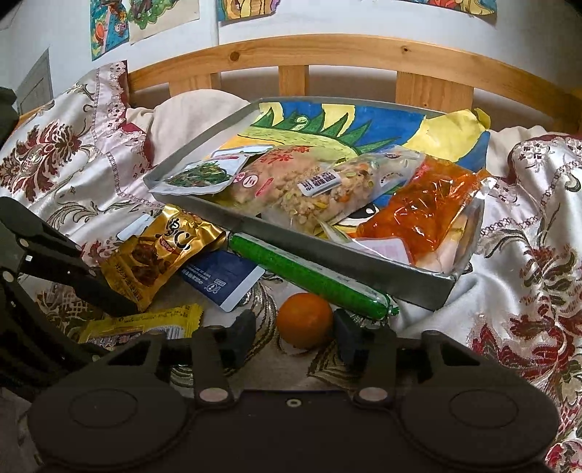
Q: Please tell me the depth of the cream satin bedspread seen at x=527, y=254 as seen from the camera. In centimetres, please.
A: In this image, the depth of the cream satin bedspread seen at x=527, y=254 is roughly 12.9 centimetres.
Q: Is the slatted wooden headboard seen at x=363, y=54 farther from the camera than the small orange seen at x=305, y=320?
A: Yes
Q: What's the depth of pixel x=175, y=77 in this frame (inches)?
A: From the viewpoint of this photo, pixel x=175, y=77 is 16.9 inches away.
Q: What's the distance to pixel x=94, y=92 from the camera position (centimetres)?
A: The distance between the lens and pixel x=94, y=92 is 36.2 centimetres.
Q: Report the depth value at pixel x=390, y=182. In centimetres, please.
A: In camera coordinates, pixel x=390, y=182 has a depth of 21.0 centimetres.
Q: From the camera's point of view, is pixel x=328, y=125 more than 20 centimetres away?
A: Yes
